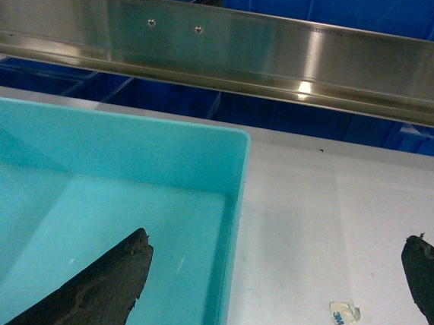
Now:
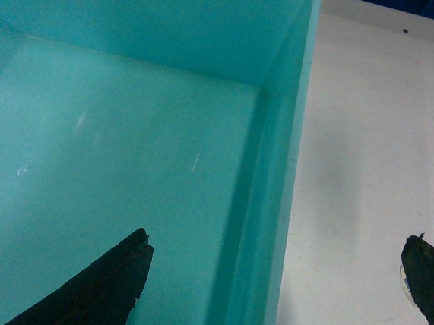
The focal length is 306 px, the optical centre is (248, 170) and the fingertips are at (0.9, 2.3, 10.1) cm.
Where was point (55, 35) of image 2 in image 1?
[94, 172]
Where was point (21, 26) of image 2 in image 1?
[72, 169]
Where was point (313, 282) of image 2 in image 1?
[270, 321]
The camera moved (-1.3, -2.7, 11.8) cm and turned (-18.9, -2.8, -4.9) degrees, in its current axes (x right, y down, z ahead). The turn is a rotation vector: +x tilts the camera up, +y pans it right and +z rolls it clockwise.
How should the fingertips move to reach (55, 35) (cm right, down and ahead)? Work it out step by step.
In image 1: (94, 172)
Lens distortion: small
Without the rotation = (94, 172) rotated by (18.9, 2.8, 4.9) degrees = (109, 55)
Shift in x = 109 - 55 = 54 px
Pixels from centre = 109 - 248 = -139 px
Depth = (focal length · move right - pixels from centre · move ahead) / shift = (306 · (-1.3) - (-139) · 11.8) / 54 = (-397.8 - (-1640.2)) / 54 = 1242.4 / 54 = 23.0 cm
Right of the camera ≈ -14.6 cm
Down from the camera ≈ -10.3 cm
Offset = (right, down, depth) - fingertips = (-14.6, -10.3, 23.0) - (0.9, 2.3, 10.1) = (-15.5, -12.6, 12.9) cm
Would closing now pinch that exact spot? no
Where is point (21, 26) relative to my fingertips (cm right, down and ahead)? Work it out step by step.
In image 1: (72, 169)
Lens distortion: small
Without the rotation = (72, 169) rotated by (18.9, 2.8, 4.9) degrees = (86, 50)
Shift in x = 86 - 21 = 65 px
Pixels from centre = 86 - 248 = -162 px
Depth = (focal length · move right - pixels from centre · move ahead) / shift = (306 · (-1.3) - (-162) · 11.8) / 65 = (-397.8 - (-1911.6)) / 65 = 1513.8 / 65 = 23.3 cm
Right of the camera = (x - centre x) · depth / focal length = (21 - 248) · 23.3 / 306 = -17.3 cm
Down from the camera = (y - centre y) · depth / focal length = (26 - 170) · 23.3 / 306 = -11.0 cm
Offset = (right, down, depth) - fingertips = (-17.3, -11.0, 23.3) - (0.9, 2.3, 10.1) = (-18.2, -13.3, 13.2) cm
Would closing now pinch that exact spot? no
